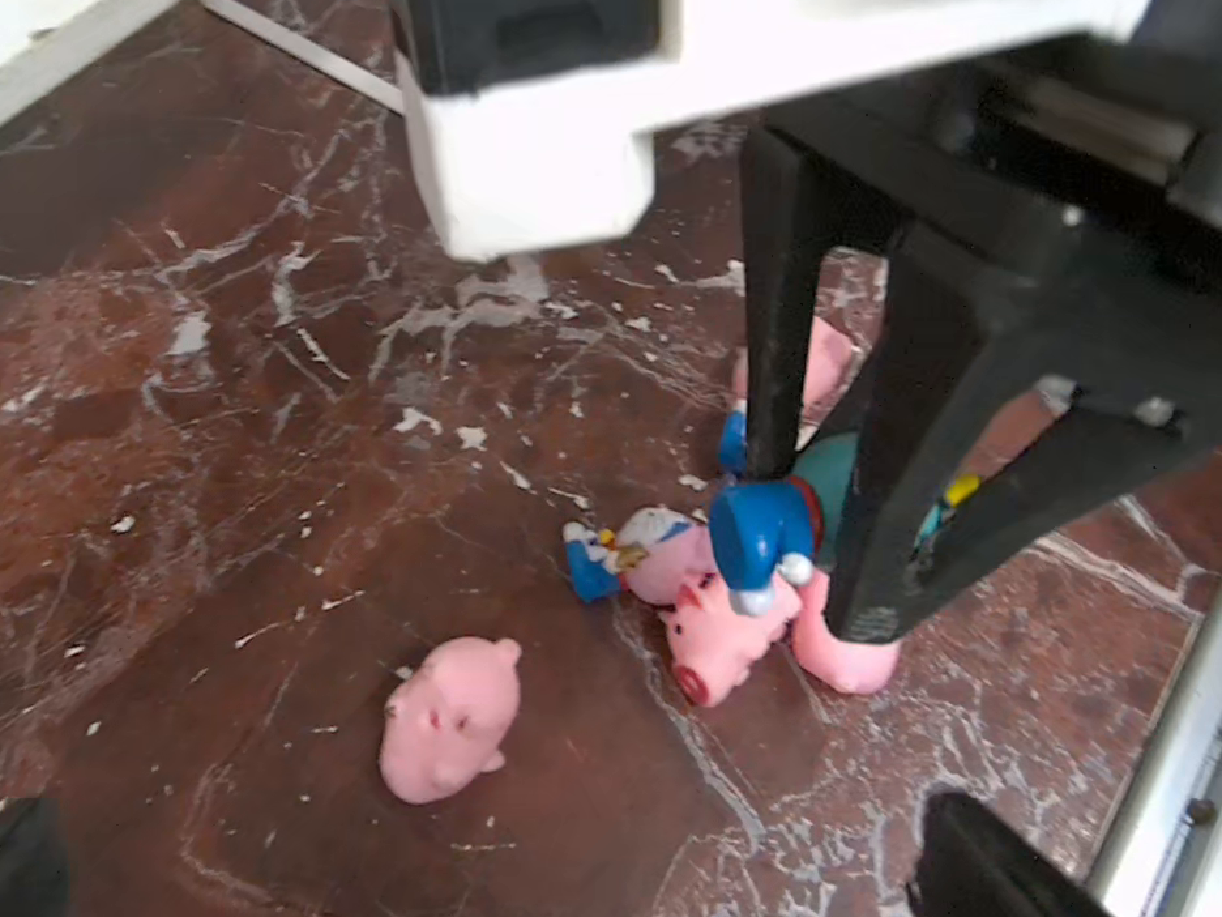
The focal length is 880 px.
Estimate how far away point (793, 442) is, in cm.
17.8
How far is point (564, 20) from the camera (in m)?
0.097
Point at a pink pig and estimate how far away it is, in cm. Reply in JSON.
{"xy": [448, 716], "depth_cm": 24.2}
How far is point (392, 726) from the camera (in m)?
0.252
